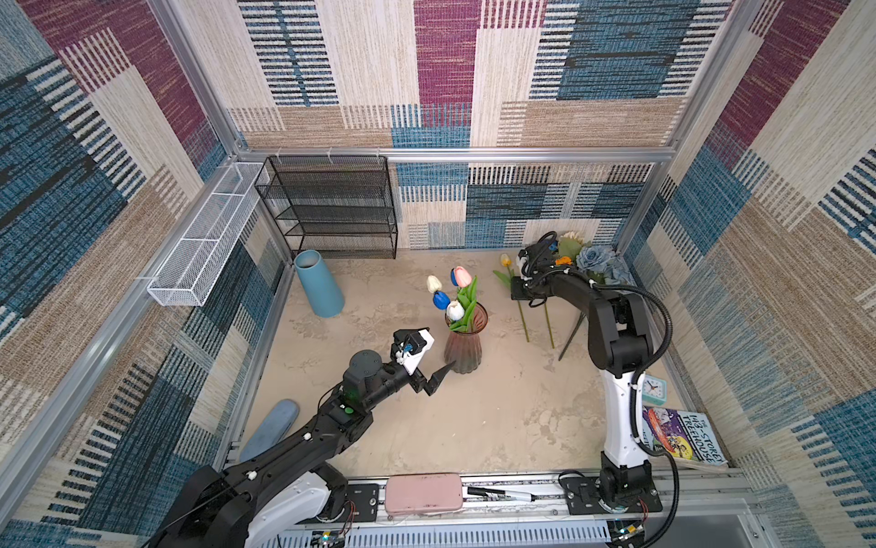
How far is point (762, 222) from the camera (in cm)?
71.9
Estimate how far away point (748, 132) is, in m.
0.749
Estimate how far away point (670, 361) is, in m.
1.023
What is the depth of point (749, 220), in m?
0.752
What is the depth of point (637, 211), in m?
1.145
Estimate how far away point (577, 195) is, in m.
1.130
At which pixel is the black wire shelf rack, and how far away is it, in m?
(343, 206), 1.132 m
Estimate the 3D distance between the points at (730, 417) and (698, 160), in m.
0.644
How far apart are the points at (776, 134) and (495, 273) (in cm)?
72.8
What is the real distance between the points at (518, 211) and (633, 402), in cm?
72.6
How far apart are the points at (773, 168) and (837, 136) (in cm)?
11.5
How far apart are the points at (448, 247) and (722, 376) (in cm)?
87.0
